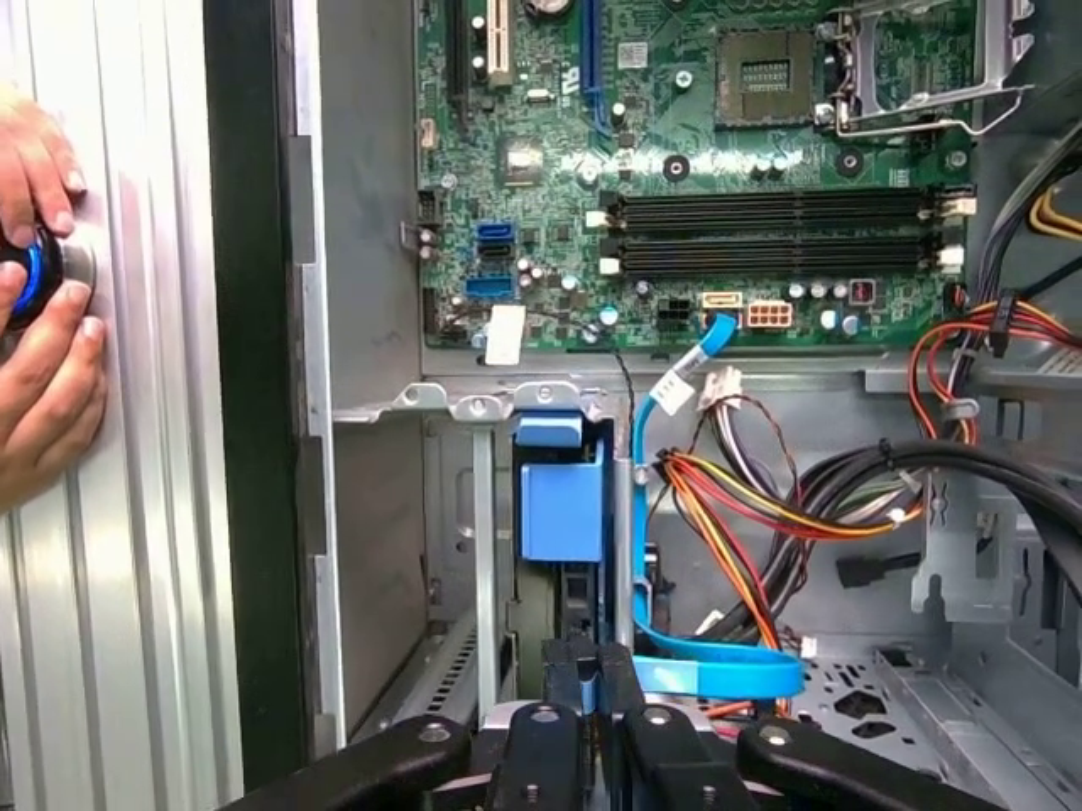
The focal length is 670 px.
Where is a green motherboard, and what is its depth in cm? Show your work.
Location: (636, 176)
Opposite edges: (420, 175), (969, 175)
Size in the image = 969 - 420 = 549 px
Real size ~ 24.4 cm
Depth = focal length * real size / size in the image = 670 * 24.4 / 549 = 29.8 cm
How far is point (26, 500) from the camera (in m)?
0.376
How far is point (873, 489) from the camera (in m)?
0.283
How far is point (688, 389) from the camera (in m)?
0.255
